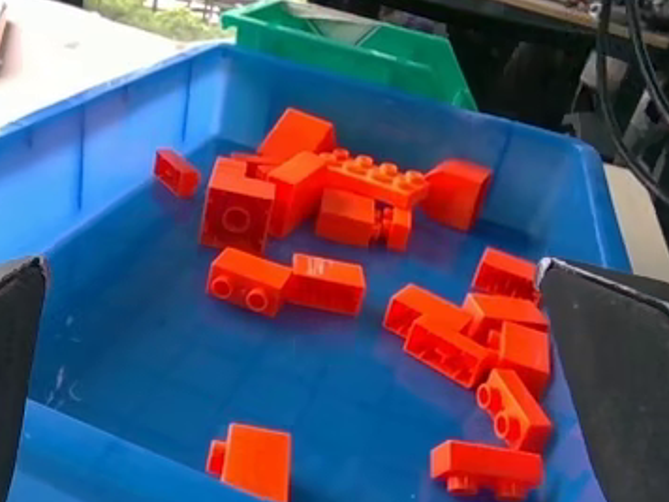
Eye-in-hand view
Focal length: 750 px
Comparing the spot at pixel (196, 478) with the spot at pixel (312, 499), the object at greater depth is the spot at pixel (312, 499).
Comparing the spot at pixel (335, 66) with the spot at pixel (42, 228), the object at greater depth is the spot at pixel (335, 66).
Comparing the spot at pixel (77, 277) with the spot at pixel (391, 91), the object at greater depth is the spot at pixel (391, 91).
